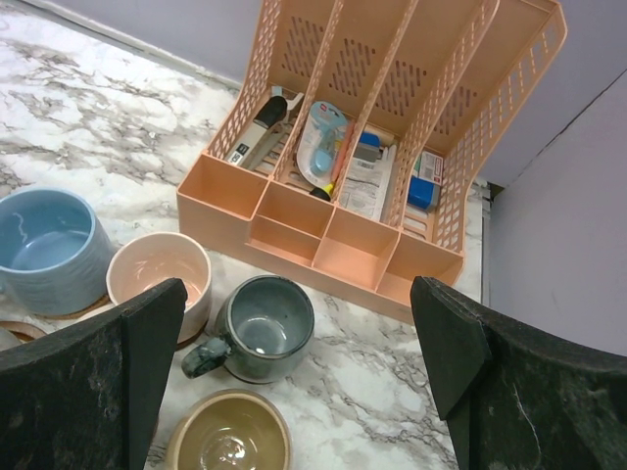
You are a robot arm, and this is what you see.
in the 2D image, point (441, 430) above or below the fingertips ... below
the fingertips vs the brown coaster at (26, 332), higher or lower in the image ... higher
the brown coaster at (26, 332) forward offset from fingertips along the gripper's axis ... 8.5 cm
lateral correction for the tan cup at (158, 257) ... left
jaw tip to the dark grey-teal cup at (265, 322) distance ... 29.0 cm
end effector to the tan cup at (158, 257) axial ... 14.9 cm
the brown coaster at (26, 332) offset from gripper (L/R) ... left: 26.7 cm
